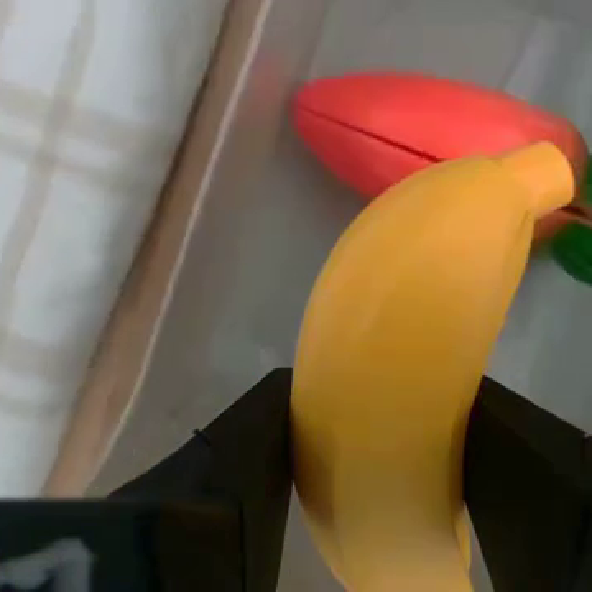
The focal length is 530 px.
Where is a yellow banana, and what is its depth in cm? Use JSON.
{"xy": [421, 273], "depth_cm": 7.2}
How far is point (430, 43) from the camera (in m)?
0.14
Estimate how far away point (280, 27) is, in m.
0.14
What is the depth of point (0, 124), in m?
0.13
